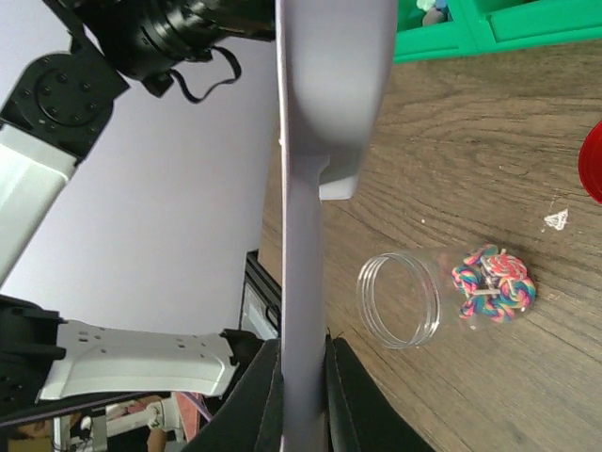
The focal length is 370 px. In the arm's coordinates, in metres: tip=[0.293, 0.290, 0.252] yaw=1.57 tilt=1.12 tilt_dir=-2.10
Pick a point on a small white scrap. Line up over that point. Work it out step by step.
Small white scrap: at (557, 220)
Going straight down, the gripper lands: right of the picture
Offset right in the picture ≈ -0.055 m
Offset up in the picture ≈ 0.044 m
Picture right, in the arm's axes = (cos(yaw), sin(yaw)) = (cos(1.57), sin(1.57)) = (0.001, 1.000)
Picture up, in the arm's axes = (-sin(yaw), cos(yaw)) = (-1.000, 0.001)
Move = offset right × picture right + offset up × picture up = -0.055 × (0.001, 1.000) + 0.044 × (-1.000, 0.001) = (-0.044, -0.055) m
New position = tip + move = (0.293, 0.290) + (-0.044, -0.055) = (0.249, 0.235) m
Distance to move = √((-0.044)² + (-0.055)²) = 0.070 m
Lined up already (within 0.02 m)? 0.070 ≥ 0.02, so no
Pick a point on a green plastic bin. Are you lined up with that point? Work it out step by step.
Green plastic bin: at (485, 25)
Going straight down, the gripper lands: right of the picture
Offset right in the picture ≈ -0.071 m
Offset up in the picture ≈ 0.178 m
Picture right, in the arm's axes = (cos(yaw), sin(yaw)) = (cos(1.57), sin(1.57)) = (0.001, 1.000)
Picture up, in the arm's axes = (-sin(yaw), cos(yaw)) = (-1.000, 0.001)
Move = offset right × picture right + offset up × picture up = -0.071 × (0.001, 1.000) + 0.178 × (-1.000, 0.001) = (-0.178, -0.071) m
New position = tip + move = (0.293, 0.290) + (-0.178, -0.071) = (0.115, 0.219) m
Distance to move = √((-0.178)² + (-0.071)²) = 0.192 m
Lined up (within 0.02 m)? 0.192 ≥ 0.02, so no
